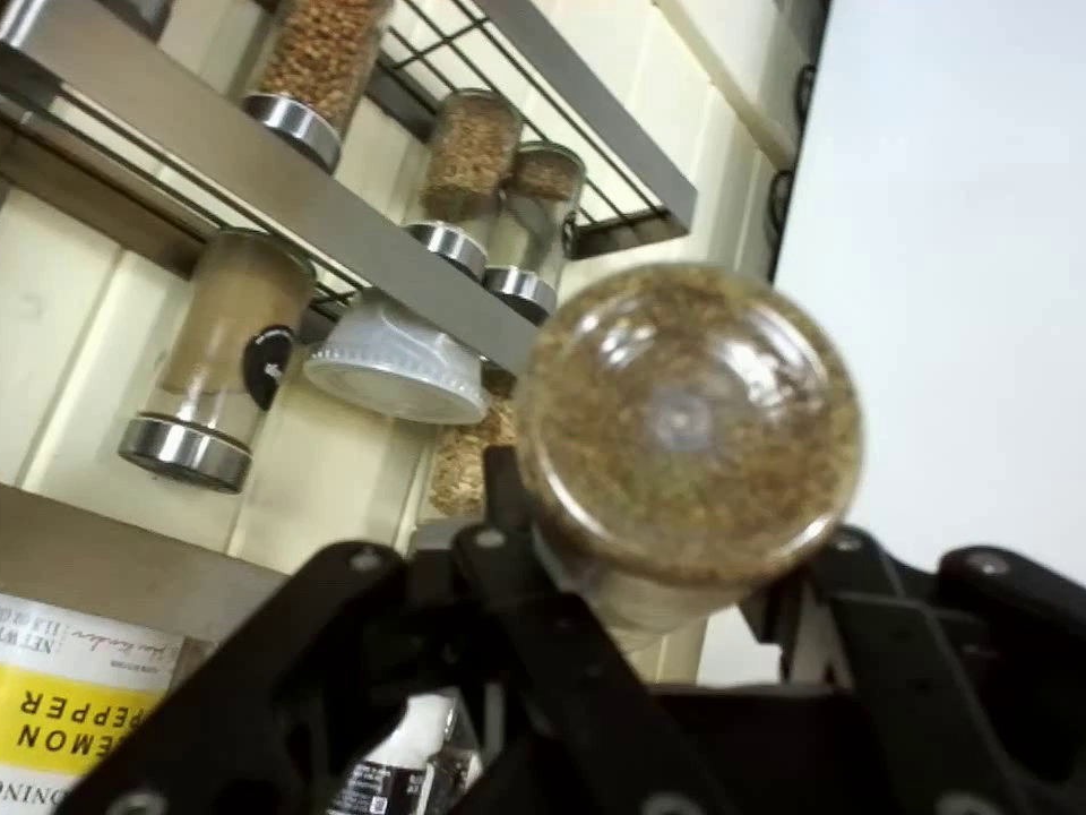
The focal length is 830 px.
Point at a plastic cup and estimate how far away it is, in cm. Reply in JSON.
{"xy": [398, 367], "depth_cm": 29.4}
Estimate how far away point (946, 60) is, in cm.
55.4
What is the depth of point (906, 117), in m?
0.559
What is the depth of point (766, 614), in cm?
13.7
